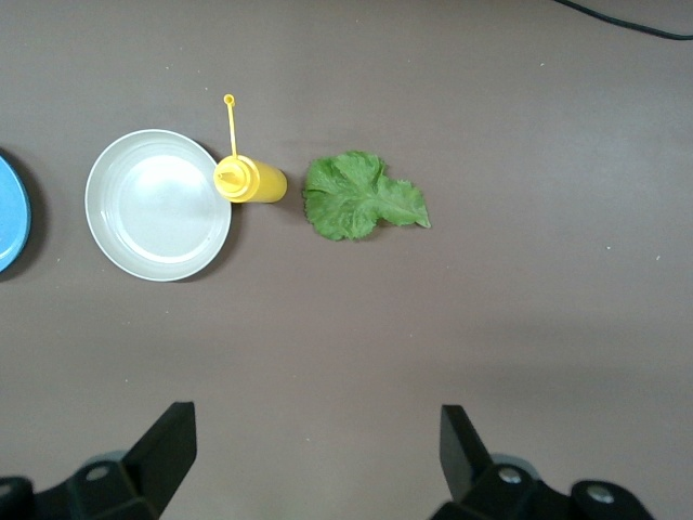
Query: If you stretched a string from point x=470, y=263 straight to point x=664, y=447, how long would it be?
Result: Approximately 37.4 cm
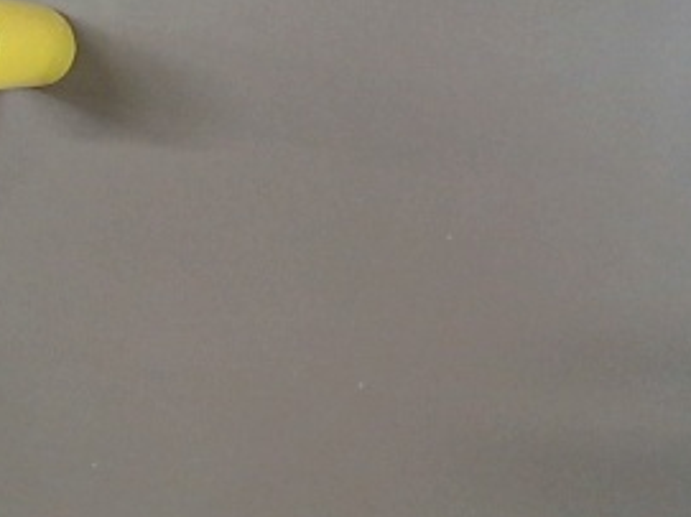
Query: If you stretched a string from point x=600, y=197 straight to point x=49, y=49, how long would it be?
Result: Approximately 32.4 cm
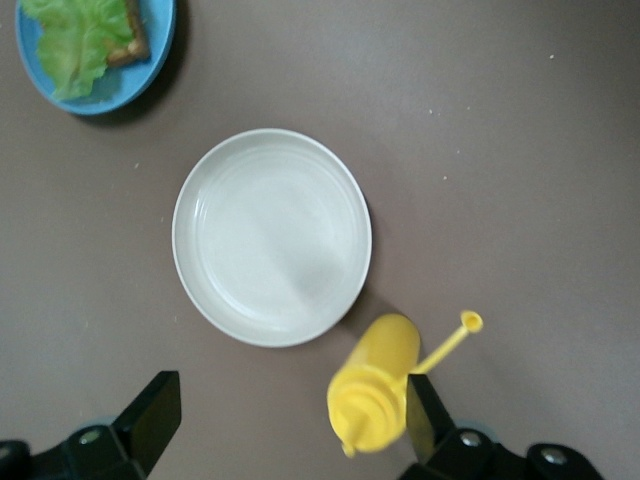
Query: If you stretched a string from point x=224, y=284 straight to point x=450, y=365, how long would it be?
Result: Approximately 22.6 cm
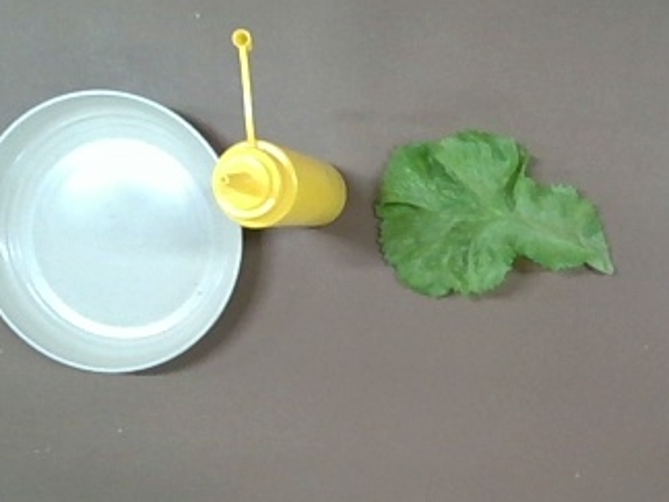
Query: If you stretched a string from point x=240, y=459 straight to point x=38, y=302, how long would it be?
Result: Approximately 18.7 cm
